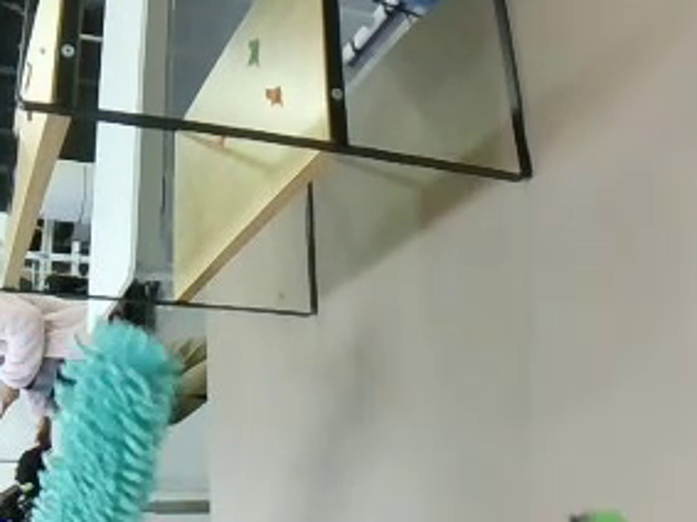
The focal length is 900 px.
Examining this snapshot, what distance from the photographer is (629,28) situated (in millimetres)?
532

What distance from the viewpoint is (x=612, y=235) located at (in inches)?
21.53

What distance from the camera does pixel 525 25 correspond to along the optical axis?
25.01 inches

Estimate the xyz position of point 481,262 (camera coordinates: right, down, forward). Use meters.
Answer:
(0.103, 0.001, 0.687)

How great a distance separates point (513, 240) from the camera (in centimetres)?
64.7

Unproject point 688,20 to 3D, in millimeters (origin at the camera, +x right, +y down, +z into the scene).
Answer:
(201, -141, 491)

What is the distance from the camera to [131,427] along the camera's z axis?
66.8 centimetres

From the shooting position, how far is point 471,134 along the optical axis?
0.697m

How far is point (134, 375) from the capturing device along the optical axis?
0.653 metres

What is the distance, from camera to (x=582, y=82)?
22.77 inches

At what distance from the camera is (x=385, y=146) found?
839 mm
